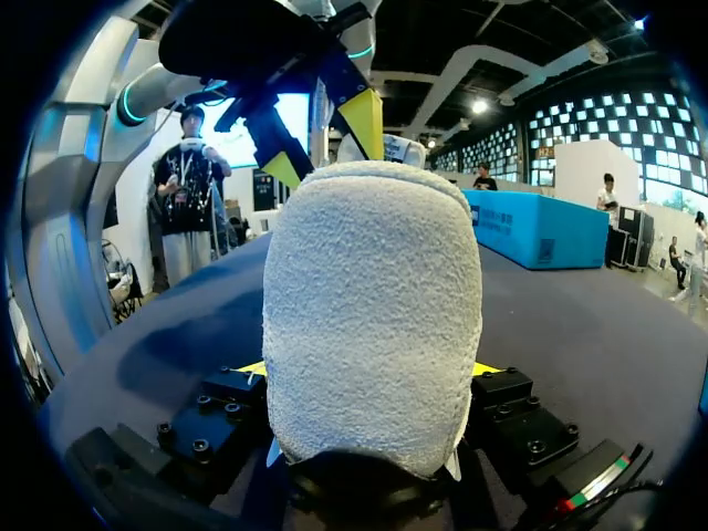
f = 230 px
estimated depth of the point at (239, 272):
0.36m.
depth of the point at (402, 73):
4.14m.
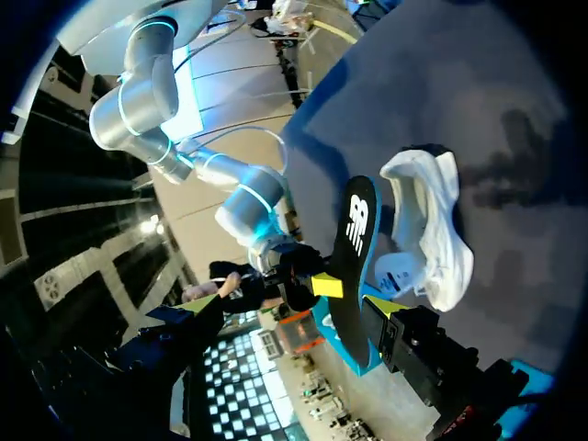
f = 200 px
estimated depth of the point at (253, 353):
5.59m.
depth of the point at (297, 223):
1.90m.
